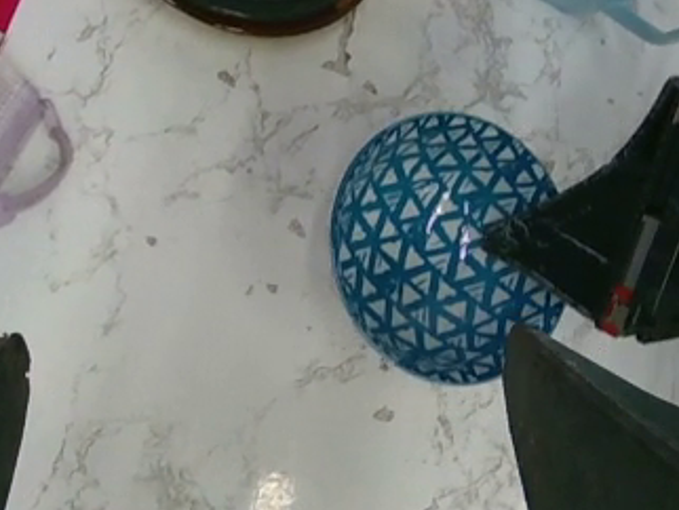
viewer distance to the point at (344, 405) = 16.4 inches.
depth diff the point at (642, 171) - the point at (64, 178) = -2.2 inches.
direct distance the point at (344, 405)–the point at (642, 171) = 7.1 inches.
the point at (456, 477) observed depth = 17.0 inches.
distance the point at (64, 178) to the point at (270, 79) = 4.7 inches.
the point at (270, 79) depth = 16.9 inches.
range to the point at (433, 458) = 16.9 inches.
